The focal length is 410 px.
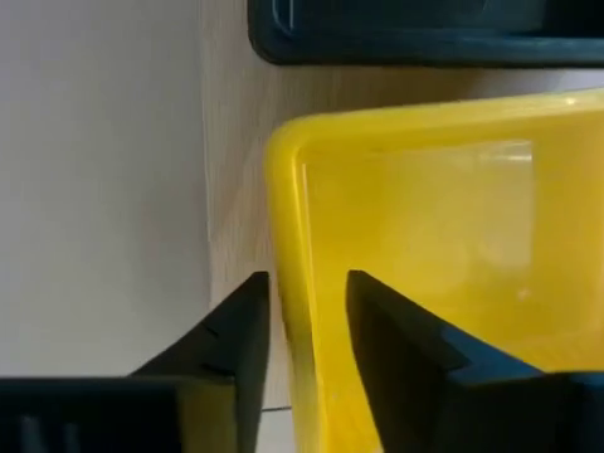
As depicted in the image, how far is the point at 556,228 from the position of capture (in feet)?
0.564

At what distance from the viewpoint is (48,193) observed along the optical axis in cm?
18.2

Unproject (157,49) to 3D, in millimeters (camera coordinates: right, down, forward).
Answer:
(-65, -80, 181)

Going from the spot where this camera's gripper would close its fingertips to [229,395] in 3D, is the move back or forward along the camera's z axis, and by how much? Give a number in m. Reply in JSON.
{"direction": "back", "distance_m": 0.058}

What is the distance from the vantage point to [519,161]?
6.34 inches

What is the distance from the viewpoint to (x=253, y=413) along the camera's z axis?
74 millimetres

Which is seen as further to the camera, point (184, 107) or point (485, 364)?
point (184, 107)

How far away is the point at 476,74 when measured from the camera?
0.168 meters

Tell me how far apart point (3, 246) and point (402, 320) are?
0.189m

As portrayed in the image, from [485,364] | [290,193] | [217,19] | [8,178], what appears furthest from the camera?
[8,178]

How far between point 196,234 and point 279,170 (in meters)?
0.116

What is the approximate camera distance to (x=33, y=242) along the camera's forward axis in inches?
7.25

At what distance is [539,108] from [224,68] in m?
0.104

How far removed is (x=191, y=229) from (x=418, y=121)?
13.1 centimetres

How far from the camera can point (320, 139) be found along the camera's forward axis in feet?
0.319

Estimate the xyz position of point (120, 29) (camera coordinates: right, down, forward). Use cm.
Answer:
(-8.1, -8.7, 17.6)

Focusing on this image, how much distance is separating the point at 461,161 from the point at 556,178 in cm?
4.2

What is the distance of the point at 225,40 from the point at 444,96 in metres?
0.090

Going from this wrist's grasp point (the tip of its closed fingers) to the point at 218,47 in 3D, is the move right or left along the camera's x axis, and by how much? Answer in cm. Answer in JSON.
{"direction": "left", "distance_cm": 3.6}

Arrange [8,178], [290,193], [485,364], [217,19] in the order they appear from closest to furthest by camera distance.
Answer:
[485,364] < [290,193] < [217,19] < [8,178]

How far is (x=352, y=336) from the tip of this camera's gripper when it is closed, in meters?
0.014

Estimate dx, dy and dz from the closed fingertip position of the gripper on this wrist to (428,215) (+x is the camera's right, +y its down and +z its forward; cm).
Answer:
(4.4, -2.3, 5.1)

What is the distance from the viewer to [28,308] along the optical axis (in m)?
0.189

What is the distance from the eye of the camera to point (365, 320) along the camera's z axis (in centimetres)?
9.2

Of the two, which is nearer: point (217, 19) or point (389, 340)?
point (389, 340)

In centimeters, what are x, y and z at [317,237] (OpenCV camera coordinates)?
(0.6, 0.4, 15.4)
